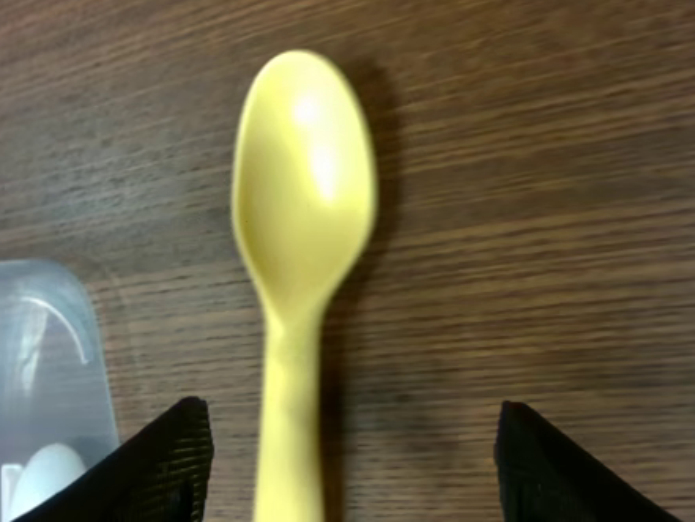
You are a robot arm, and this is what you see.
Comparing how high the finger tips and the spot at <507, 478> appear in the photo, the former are higher.
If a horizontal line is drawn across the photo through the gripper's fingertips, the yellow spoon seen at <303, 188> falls above it.
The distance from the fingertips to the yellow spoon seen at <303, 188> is 49mm.
